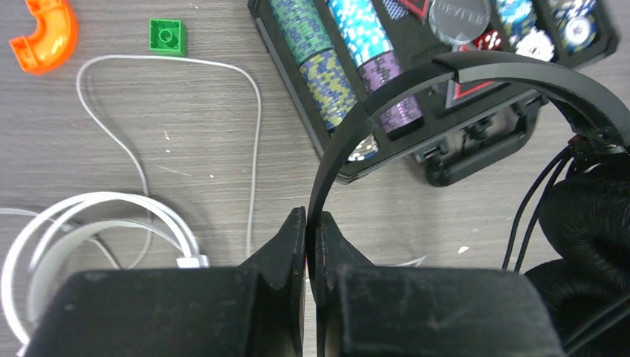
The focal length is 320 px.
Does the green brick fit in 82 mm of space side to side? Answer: yes
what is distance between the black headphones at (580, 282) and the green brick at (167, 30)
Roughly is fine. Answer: 386 mm
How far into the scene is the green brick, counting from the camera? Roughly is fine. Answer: 330 mm
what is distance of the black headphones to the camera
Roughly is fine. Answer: 140 mm
